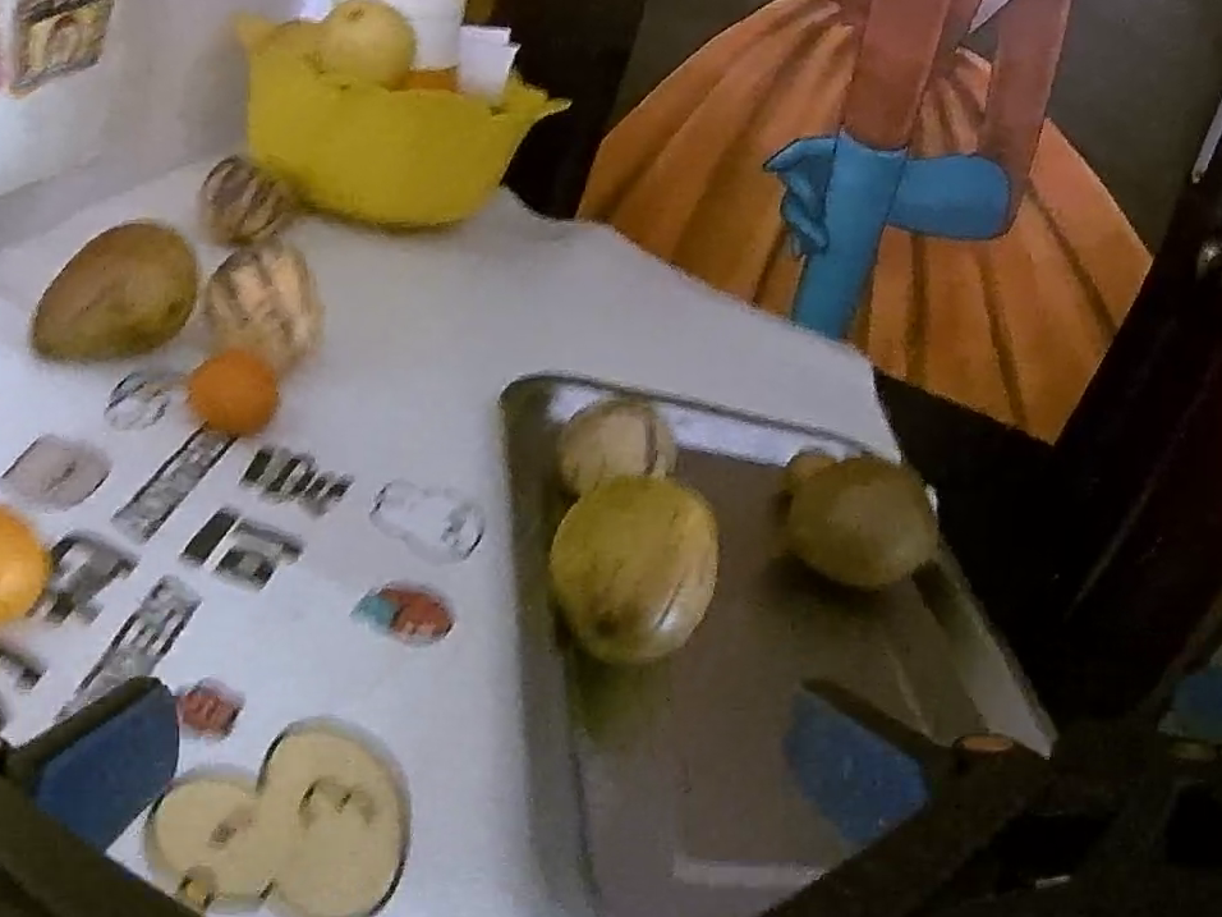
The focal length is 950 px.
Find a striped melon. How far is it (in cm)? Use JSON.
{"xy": [262, 294], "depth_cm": 36.5}
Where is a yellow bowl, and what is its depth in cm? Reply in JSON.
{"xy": [361, 150], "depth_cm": 52.3}
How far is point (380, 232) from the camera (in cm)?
57.3
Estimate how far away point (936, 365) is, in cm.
91.7
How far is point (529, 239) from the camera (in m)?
0.644
